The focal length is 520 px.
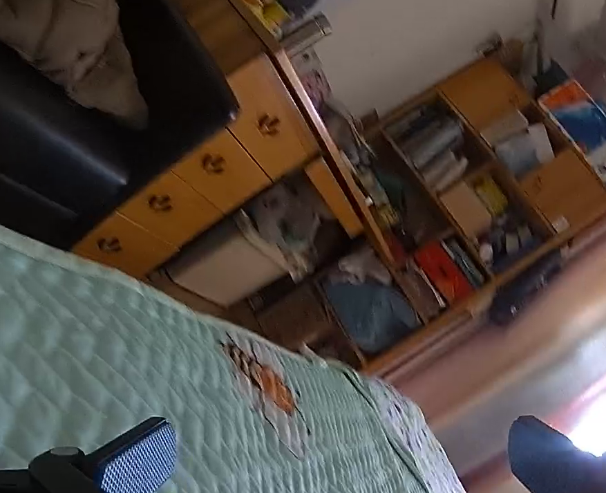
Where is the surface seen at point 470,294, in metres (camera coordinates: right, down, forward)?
(0.711, 0.200, 2.116)

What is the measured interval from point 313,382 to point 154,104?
0.574 metres

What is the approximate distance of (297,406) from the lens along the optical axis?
1.439ft

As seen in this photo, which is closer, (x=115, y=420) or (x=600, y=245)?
(x=115, y=420)

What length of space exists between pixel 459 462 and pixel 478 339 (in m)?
0.580

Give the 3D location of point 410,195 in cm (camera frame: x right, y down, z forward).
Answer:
(49.2, -23.9, 233.7)

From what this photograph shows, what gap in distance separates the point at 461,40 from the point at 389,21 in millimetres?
533

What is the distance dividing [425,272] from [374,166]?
547mm

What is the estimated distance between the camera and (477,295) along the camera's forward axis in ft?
6.915

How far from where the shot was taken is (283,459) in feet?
1.135

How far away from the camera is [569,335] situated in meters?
2.178

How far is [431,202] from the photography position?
2296 mm

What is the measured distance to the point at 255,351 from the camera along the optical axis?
0.436 metres

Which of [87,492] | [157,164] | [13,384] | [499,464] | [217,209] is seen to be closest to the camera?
[87,492]

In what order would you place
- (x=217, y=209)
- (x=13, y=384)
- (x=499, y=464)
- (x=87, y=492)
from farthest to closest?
1. (x=499, y=464)
2. (x=217, y=209)
3. (x=13, y=384)
4. (x=87, y=492)

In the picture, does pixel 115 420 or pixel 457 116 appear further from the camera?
pixel 457 116

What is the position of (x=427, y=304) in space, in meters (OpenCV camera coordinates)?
(0.532, 0.246, 2.162)

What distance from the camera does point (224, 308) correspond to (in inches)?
83.54

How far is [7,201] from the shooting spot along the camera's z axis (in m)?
0.674

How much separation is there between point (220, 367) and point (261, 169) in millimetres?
1002

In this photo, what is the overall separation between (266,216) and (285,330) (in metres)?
0.556

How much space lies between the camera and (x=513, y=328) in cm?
224.9

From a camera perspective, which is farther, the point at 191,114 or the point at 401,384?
the point at 401,384
